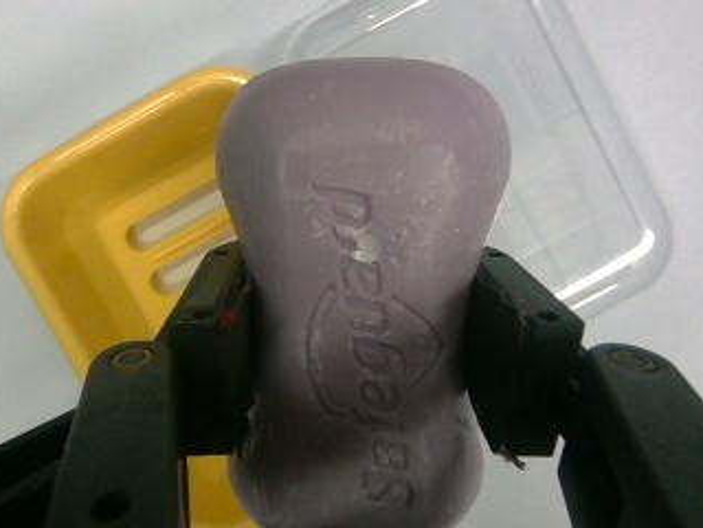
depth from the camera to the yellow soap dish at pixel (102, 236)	15 cm.
